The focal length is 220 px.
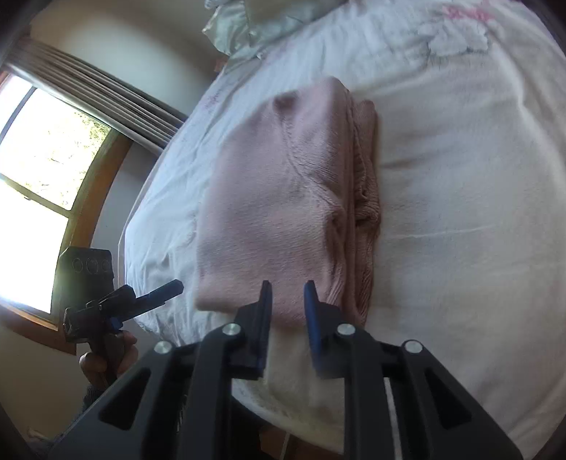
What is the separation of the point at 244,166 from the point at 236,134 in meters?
0.07

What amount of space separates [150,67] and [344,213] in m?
2.01

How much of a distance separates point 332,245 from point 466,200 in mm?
119

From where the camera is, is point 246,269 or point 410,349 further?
point 246,269

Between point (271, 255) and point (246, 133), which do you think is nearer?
point (271, 255)

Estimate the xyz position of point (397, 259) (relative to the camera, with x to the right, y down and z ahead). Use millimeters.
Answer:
(90, 23, 158)

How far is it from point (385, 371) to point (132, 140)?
5.500ft

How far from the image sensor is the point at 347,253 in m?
0.17

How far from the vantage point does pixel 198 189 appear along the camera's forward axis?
0.45 m

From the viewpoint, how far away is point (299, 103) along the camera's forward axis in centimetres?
23.2

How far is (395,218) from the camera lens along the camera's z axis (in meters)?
0.17

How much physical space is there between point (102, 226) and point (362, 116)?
1473 millimetres

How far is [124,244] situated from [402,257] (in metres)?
0.84

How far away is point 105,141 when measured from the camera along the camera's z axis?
104.6 cm

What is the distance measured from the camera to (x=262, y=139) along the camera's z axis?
0.25 m

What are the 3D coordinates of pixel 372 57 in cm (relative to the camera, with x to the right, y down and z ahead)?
(14.6, -28.6, 26.2)

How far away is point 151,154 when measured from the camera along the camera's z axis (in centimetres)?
127.5

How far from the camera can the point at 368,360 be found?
60 millimetres

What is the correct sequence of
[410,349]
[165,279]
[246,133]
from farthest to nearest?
[165,279] → [246,133] → [410,349]

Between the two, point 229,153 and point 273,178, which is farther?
point 229,153

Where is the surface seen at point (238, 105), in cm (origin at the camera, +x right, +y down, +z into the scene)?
(-12.1, -33.2, 51.9)

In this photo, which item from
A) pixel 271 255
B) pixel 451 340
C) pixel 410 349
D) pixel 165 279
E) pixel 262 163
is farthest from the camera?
pixel 165 279

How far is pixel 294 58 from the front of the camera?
43.0 cm
